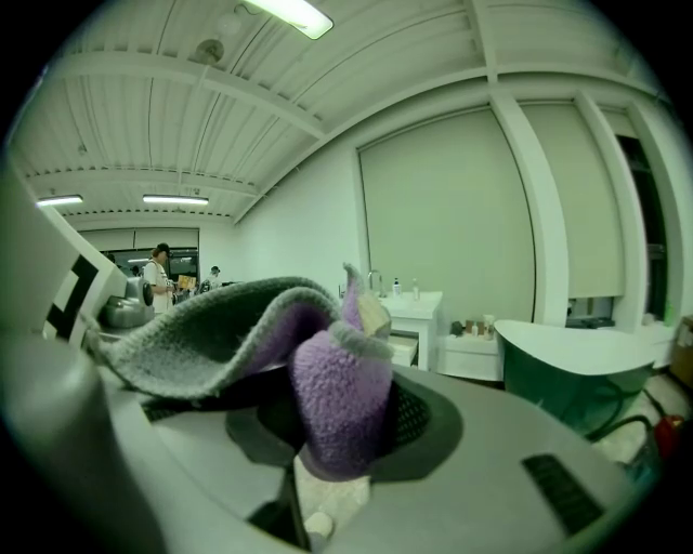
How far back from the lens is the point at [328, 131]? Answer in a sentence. The depth of the point at [328, 131] is 4.9 feet.
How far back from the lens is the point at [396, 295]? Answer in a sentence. The depth of the point at [396, 295] is 4.3 feet.
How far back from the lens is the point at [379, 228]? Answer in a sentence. The depth of the point at [379, 228] is 5.4 feet.
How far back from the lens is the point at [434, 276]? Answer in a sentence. The depth of the point at [434, 276] is 4.5 feet.
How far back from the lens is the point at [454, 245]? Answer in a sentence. The depth of the point at [454, 245] is 4.1 feet.
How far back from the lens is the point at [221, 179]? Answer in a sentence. The depth of the point at [221, 179] is 6.9 feet.
